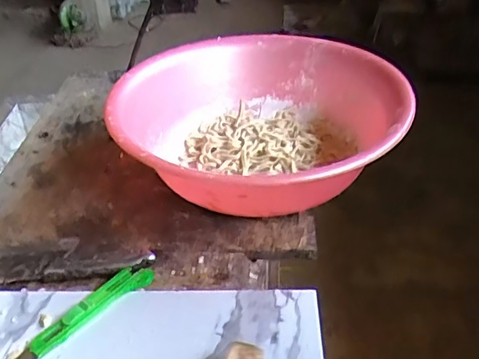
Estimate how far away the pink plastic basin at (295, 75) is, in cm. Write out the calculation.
Endpoints: (104, 116), (415, 116)
Actual size ≈ 45.3 cm
Size in the image = 415 - 104 = 311 px
Focal length ≈ 510 px
Depth = focal length · actual size / size in the image = 510 · 45.3 / 311 = 74.3 cm
